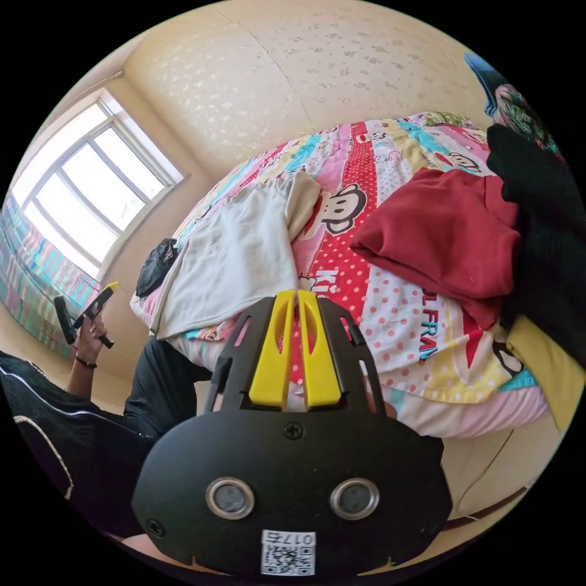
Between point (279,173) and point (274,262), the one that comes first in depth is point (274,262).
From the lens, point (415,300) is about 20.1 centimeters away.
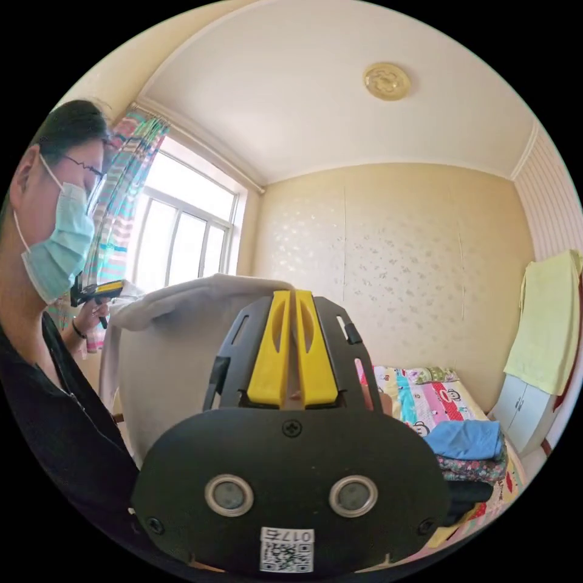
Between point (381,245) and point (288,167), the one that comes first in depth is point (381,245).
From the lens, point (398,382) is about 121.5 centimeters away.
